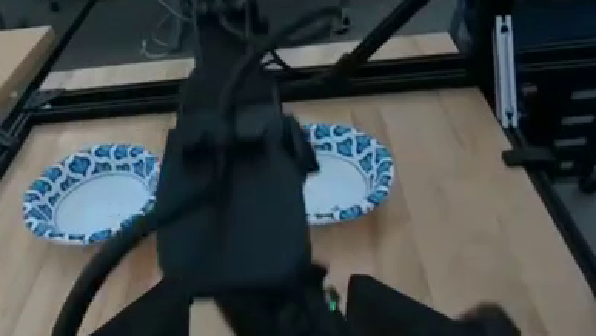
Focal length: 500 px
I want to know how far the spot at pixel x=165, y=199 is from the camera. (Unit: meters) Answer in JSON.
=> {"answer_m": 0.196}
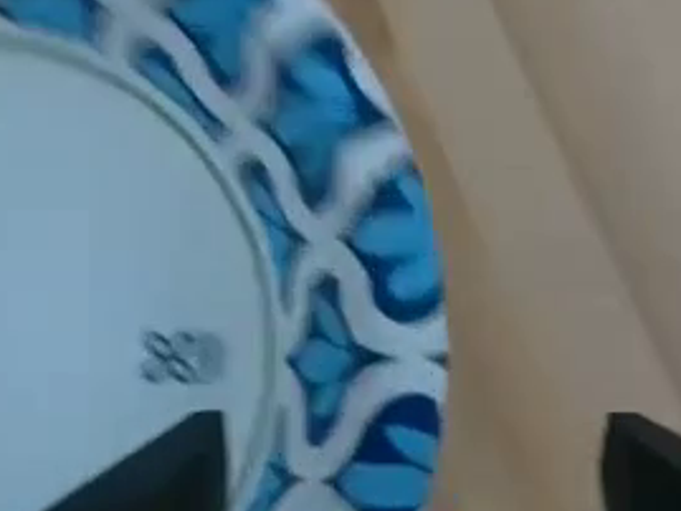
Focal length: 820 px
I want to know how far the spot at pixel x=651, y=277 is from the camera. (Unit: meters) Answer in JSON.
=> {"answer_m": 0.174}
